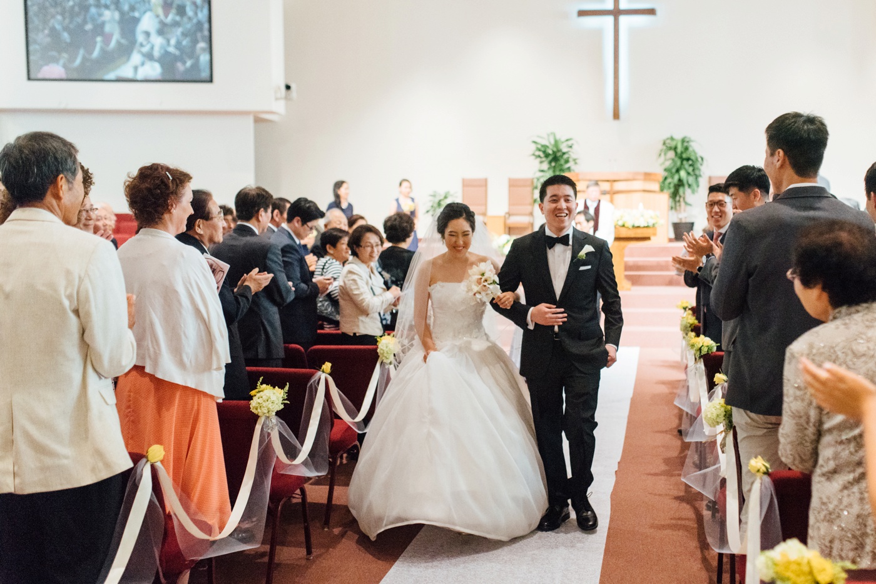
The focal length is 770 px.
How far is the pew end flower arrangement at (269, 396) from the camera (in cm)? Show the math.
Endpoints: (261, 376), (261, 416)
Real size: about 15.6 cm
Size in the image = 416 - 376 = 40 px
Distance = focal length * real size / size in the image = 770 * 15.6 / 40 = 300.3 cm
